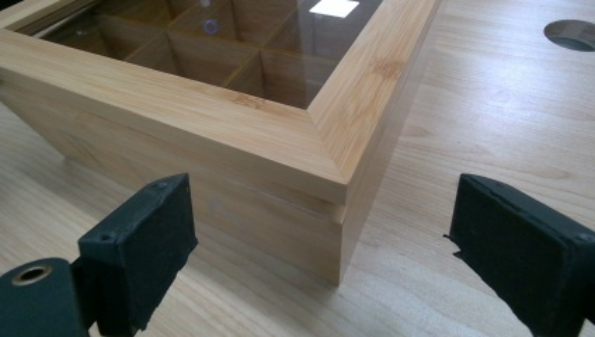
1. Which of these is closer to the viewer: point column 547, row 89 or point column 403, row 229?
point column 403, row 229
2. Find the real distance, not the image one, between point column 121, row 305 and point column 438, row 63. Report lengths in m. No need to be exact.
0.28
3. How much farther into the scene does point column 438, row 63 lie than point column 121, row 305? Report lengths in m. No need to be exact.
0.20
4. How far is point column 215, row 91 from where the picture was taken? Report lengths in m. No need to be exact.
0.12
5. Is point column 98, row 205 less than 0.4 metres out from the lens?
yes
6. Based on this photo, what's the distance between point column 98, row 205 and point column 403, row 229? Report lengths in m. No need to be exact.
0.20
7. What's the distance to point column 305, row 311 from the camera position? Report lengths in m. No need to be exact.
0.15
